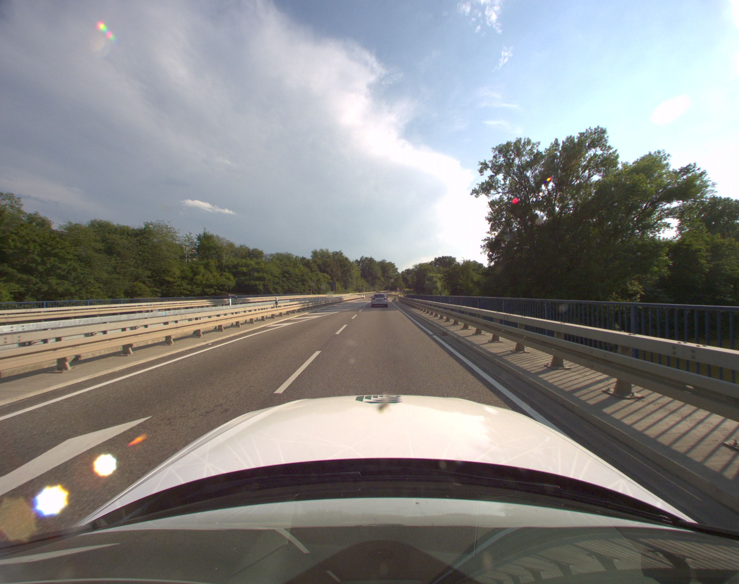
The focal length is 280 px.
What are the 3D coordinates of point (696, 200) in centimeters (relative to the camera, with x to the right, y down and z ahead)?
(5677, -1557, 4869)

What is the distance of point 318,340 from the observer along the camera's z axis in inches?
353

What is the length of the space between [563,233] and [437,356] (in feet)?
182

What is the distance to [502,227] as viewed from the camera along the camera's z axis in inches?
1817

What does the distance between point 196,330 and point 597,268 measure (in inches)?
2094

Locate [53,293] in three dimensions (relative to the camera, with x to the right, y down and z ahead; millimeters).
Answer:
(-53877, 584, 46378)

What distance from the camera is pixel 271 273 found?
79469 mm

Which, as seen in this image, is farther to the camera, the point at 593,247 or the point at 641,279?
the point at 641,279

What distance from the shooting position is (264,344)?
829cm

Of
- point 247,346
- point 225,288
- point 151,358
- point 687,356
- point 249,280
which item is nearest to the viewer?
point 687,356

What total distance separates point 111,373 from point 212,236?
82.5m

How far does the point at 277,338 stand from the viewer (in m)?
9.45

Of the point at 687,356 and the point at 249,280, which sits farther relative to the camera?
the point at 249,280

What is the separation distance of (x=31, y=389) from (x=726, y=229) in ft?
415

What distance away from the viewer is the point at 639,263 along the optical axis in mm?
43094

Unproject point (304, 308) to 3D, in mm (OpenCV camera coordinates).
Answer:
(-5802, 1495, 22745)

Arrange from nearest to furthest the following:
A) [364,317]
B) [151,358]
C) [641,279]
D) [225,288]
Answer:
1. [151,358]
2. [364,317]
3. [641,279]
4. [225,288]

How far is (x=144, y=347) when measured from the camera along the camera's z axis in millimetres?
7558

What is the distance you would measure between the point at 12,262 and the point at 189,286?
87.4ft

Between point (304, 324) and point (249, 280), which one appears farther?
point (249, 280)

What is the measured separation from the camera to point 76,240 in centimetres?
4794

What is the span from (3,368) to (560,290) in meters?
55.6

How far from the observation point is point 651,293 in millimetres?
50828
